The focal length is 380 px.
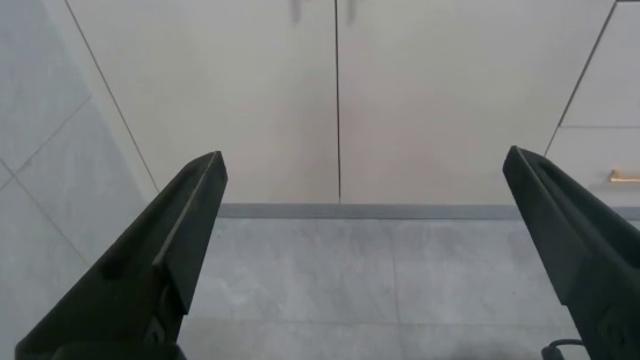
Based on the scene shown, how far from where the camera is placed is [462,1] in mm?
535

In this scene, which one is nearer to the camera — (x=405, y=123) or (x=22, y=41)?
(x=22, y=41)

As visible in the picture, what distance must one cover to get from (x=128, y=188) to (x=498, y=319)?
0.81m

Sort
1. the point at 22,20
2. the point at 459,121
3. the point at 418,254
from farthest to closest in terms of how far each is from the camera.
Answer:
the point at 418,254, the point at 459,121, the point at 22,20

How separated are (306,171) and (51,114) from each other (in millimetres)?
439

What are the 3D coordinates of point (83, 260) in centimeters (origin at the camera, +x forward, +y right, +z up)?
(67.1, -40.9, -14.0)

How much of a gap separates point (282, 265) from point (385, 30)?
1.847 feet

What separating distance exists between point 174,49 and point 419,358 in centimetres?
70.4

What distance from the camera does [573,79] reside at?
0.61 meters

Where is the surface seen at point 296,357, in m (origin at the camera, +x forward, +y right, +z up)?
(0.727, -0.044, -0.339)

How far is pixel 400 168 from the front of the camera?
2.554 ft

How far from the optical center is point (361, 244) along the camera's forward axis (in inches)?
36.43

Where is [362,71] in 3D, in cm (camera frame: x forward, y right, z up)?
(62.3, 7.2, 18.0)

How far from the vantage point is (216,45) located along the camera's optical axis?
604 millimetres

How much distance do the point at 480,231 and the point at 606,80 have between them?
44.3 centimetres

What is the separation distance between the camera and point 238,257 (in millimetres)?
909

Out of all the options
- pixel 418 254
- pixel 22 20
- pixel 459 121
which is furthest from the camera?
pixel 418 254

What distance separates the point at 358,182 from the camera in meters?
0.81

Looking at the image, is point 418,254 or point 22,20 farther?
point 418,254

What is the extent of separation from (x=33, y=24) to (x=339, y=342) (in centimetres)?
73.2

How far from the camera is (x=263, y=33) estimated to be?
0.59m

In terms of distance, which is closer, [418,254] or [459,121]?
[459,121]

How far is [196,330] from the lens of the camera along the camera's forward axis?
30.35 inches
